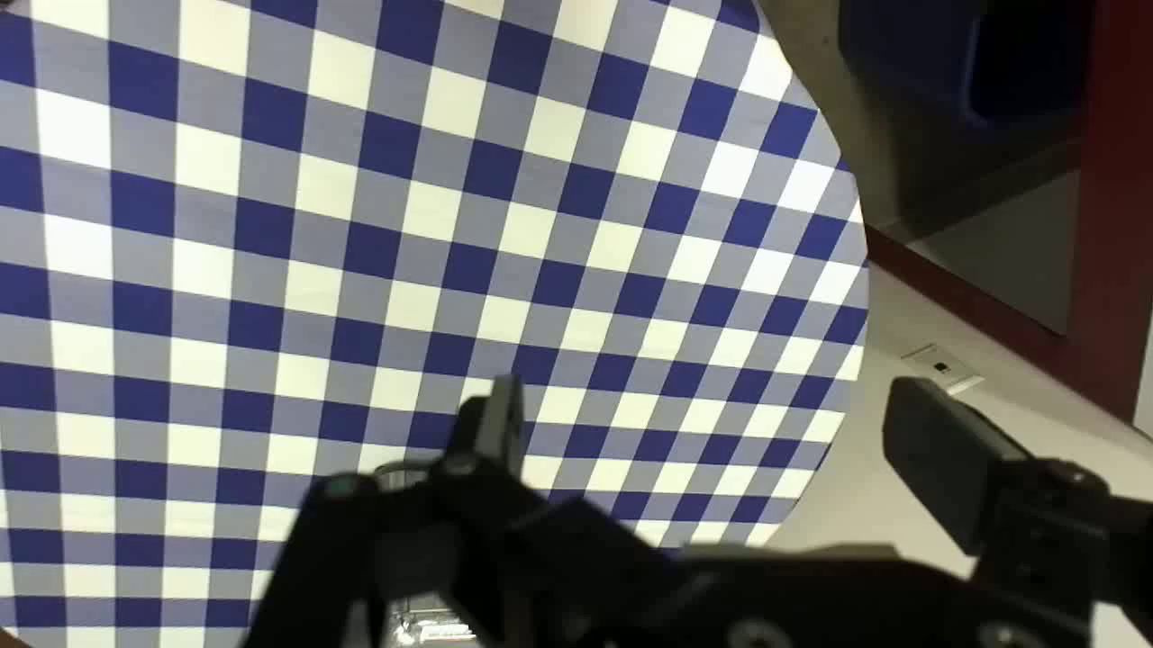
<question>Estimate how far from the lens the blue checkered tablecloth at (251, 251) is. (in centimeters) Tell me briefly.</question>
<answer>The distance between the lens and the blue checkered tablecloth at (251, 251) is 51.0 cm.</answer>
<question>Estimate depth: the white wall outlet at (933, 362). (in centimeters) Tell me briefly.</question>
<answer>The white wall outlet at (933, 362) appears at a camera distance of 118.5 cm.</answer>
